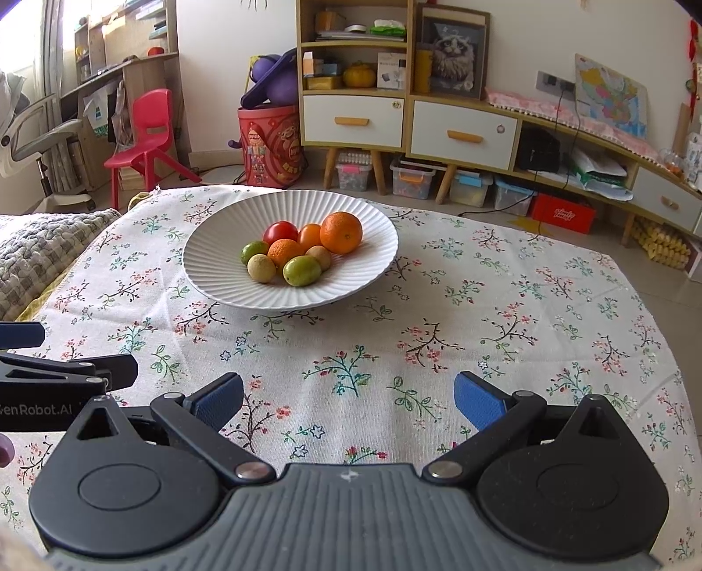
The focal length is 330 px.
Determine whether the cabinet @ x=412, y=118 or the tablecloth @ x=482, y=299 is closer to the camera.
The tablecloth
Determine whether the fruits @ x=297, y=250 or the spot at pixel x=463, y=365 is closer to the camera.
The spot at pixel x=463, y=365
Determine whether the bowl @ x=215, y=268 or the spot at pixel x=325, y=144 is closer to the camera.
The bowl @ x=215, y=268
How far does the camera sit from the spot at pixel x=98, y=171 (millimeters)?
1441 mm
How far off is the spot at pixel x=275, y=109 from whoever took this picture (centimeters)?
104.5 cm
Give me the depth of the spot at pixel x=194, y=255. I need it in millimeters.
285 mm
